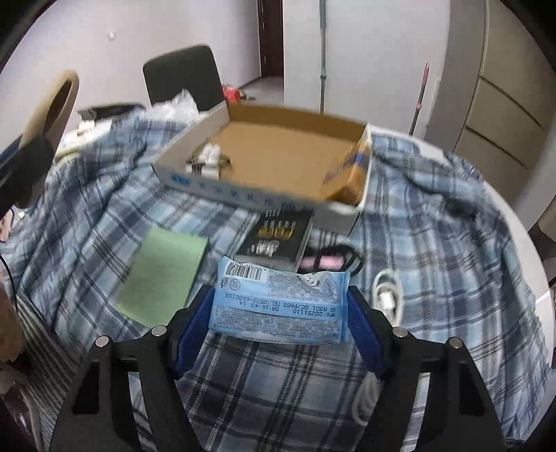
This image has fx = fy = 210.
Q1. I need to know which is nearer the camera, the surface at [190, 185] or the surface at [312, 204].
A1. surface at [312, 204]

Q2. Can you estimate how far the surface at [312, 204] is from the surface at [239, 363] (cm)? Digits only.
A2. 13.9

Q3. Range to the surface at [258, 206] (cm)? Digits only.
A3. 20.8

Q4. Camera-to-surface at [239, 363] range (cm)? Digits only.
A4. 13.2

Q5. Is it the surface at [190, 149] or the surface at [287, 311] that's farther from the camera?
A5. surface at [190, 149]

Q6. Please tell me the depth of the surface at [376, 392] as seen from the camera. Give it in cm. Digits only.
A6. 10.3

